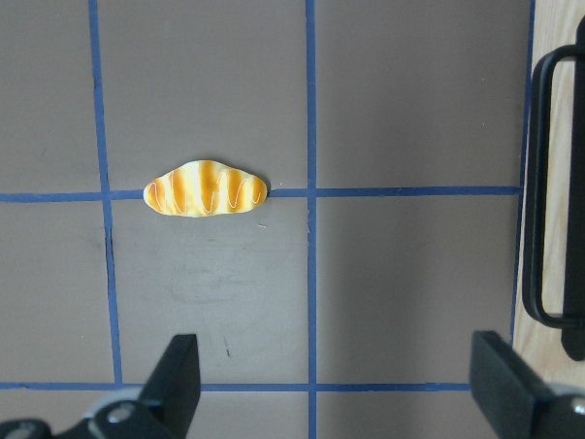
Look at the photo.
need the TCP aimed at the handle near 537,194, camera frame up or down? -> Up.
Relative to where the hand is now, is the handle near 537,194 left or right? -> Right.
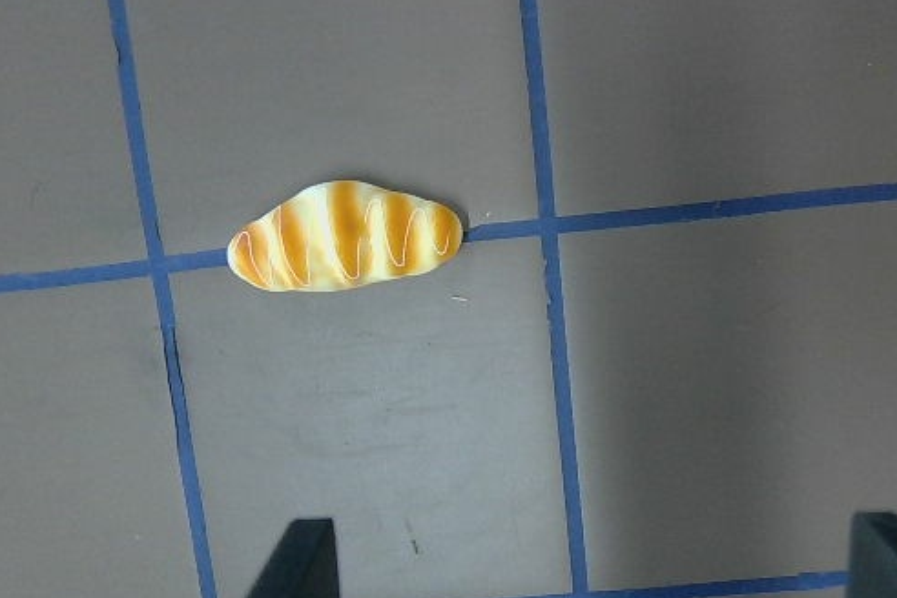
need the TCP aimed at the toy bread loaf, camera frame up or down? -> Up.
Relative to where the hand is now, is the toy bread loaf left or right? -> Left.
